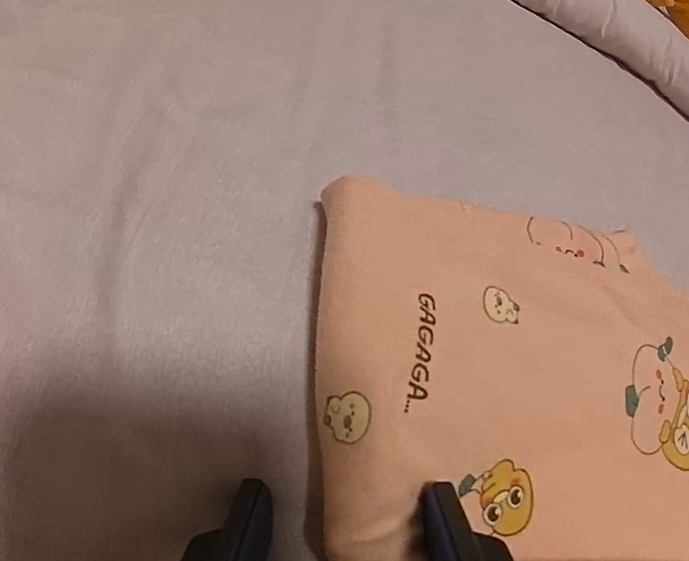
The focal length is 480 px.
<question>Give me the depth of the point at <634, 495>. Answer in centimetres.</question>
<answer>12.6</answer>
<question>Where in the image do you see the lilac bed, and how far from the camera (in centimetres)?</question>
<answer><74, 215>, 12.7 cm</answer>
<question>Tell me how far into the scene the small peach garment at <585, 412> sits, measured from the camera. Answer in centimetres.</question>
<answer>13.6</answer>
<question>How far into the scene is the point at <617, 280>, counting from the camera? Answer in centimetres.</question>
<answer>18.4</answer>
